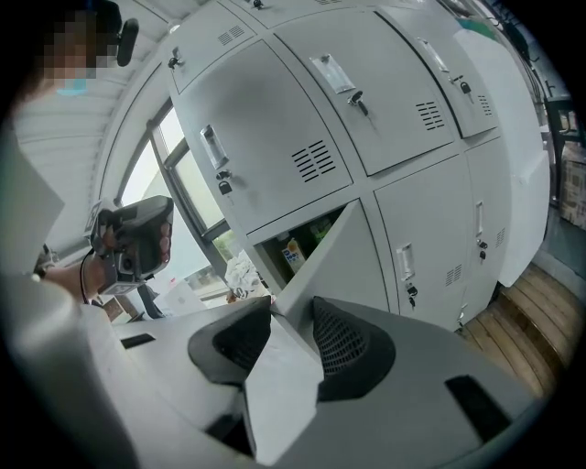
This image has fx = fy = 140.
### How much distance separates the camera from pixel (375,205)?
0.254 m.

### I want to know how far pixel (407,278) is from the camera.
0.295 m.

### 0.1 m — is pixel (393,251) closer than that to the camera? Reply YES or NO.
NO.

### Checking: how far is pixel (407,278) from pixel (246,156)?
0.489 m.

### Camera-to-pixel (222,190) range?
0.247 m.

